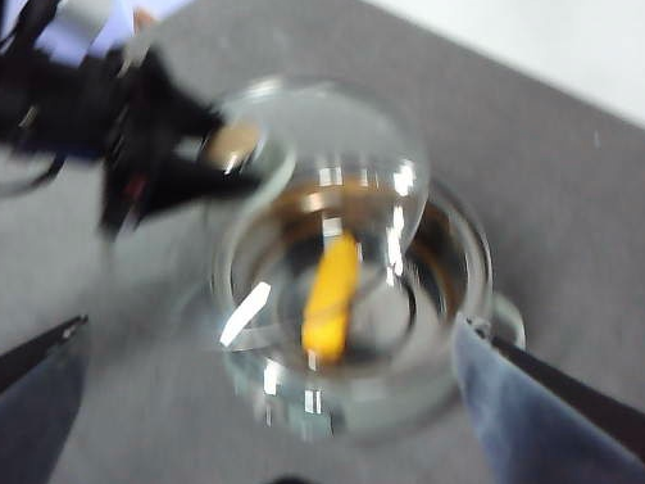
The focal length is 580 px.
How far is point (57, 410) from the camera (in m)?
0.112
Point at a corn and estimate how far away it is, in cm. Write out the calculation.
Pixel: (331, 297)
Endpoints: (310, 292), (351, 300)
Size in the image = sqrt((351 - 310)^2 + (300 - 292)^2) = 42 px
Physical size: about 3.9 cm
Depth = focal length * physical size / size in the image = 580 * 3.9 / 42 = 53.9 cm
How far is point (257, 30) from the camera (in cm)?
90.3
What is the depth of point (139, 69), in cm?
40.2
